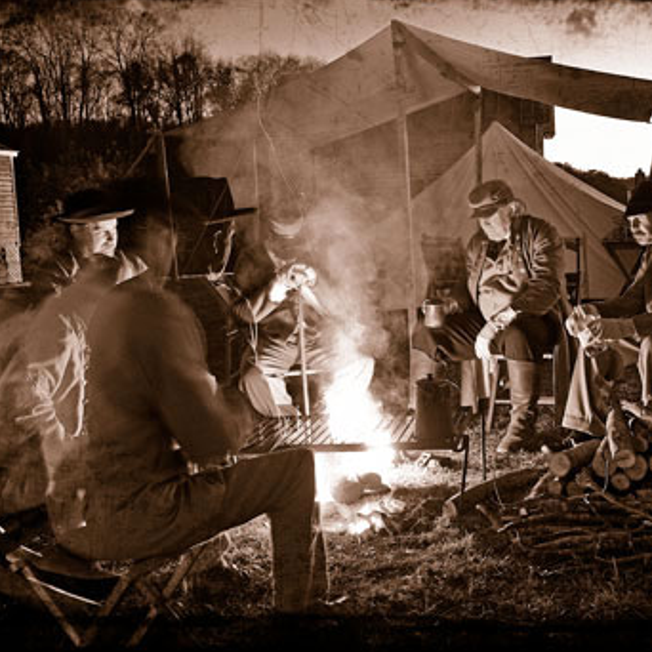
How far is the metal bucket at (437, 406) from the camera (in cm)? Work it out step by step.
Endpoints: (436, 377), (434, 445)
Real size: about 35.4 cm
Size in pixels = sqrt((436 - 434)^2 + (445 - 377)^2) = 68 px
Focal length: about 700 px
Distance from the camera = focal length * real size / size in pixels = 700 * 35.4 / 68 = 364.4 cm
